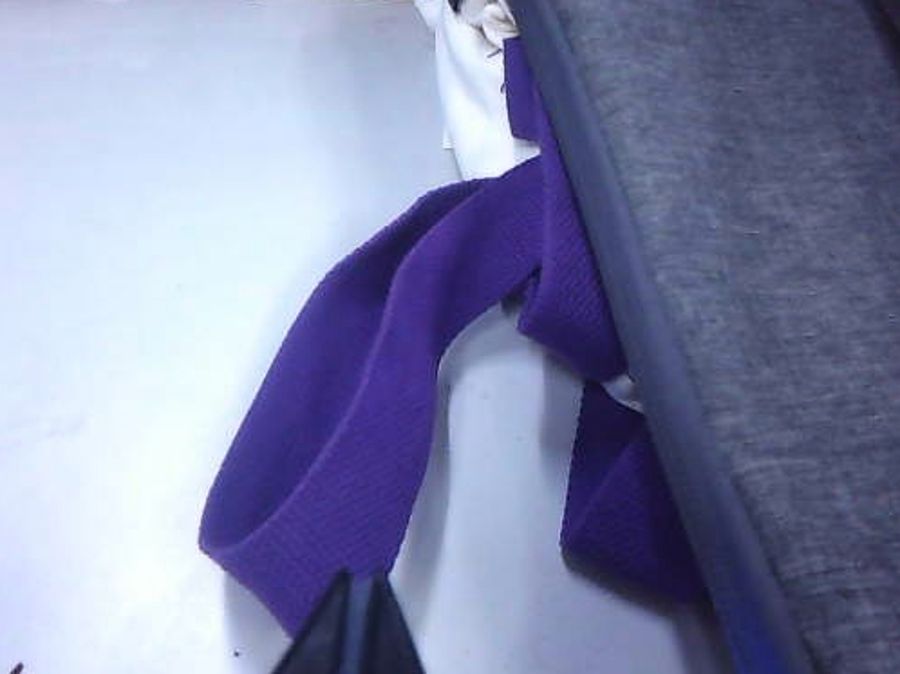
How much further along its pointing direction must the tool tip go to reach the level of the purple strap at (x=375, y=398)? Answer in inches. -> 3.9 in
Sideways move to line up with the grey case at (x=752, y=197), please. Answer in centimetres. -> Right by 8.6 cm
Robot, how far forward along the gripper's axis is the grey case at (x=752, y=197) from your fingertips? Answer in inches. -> 5.0 in
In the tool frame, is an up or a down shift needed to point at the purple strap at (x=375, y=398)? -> Down
